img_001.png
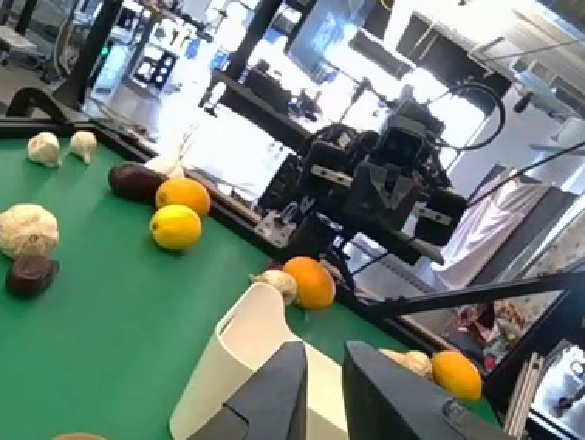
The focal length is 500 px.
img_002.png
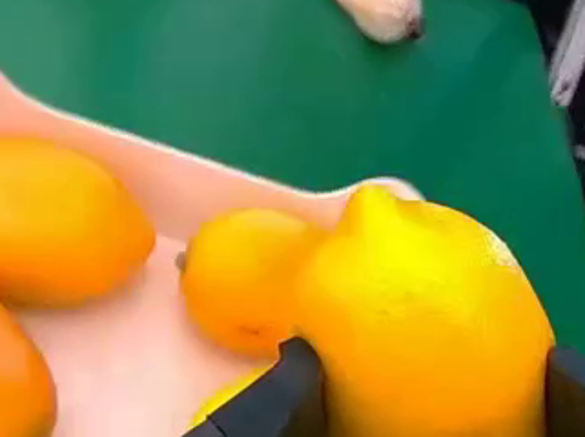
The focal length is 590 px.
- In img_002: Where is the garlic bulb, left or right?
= right
